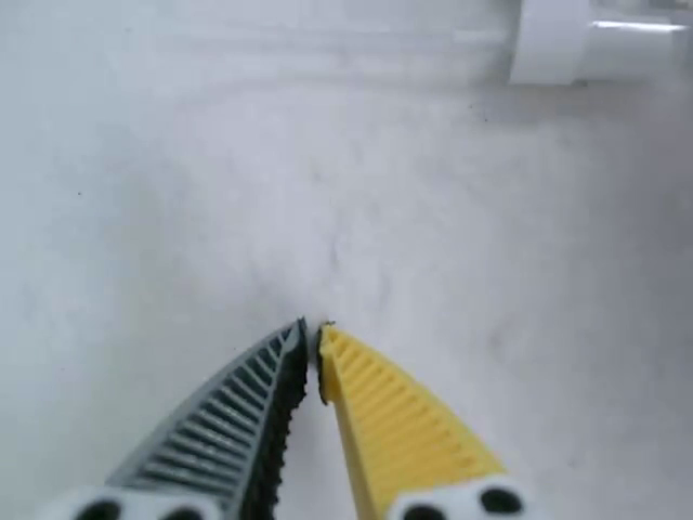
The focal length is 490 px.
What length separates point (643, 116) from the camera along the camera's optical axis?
142mm

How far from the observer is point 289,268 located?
170 millimetres

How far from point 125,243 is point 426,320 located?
12.2 cm

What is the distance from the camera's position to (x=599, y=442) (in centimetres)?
13.6

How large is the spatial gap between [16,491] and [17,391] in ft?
0.131

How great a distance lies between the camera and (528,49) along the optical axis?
0.147 metres

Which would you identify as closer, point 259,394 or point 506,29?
point 259,394

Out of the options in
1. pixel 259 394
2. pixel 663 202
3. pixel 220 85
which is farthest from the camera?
pixel 220 85

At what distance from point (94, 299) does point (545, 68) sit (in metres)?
0.183

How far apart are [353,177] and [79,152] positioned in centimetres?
12.4

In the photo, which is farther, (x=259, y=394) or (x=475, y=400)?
(x=475, y=400)

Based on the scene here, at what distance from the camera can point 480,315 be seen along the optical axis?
14.9cm

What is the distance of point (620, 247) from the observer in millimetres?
140

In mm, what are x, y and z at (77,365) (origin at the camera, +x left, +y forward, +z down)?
(107, 195, 41)

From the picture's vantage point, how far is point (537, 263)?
146 mm

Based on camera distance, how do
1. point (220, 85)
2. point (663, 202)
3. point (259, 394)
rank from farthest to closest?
point (220, 85)
point (663, 202)
point (259, 394)

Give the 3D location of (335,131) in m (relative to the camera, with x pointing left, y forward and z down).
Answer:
(0.004, 0.171, -0.046)

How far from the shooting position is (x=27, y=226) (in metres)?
0.213

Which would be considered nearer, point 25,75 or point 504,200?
point 504,200

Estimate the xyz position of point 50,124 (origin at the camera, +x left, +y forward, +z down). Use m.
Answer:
(0.131, 0.216, -0.061)

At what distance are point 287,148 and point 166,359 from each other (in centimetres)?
8.9

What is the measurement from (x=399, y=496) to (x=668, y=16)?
0.152 m

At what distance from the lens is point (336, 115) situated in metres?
0.171
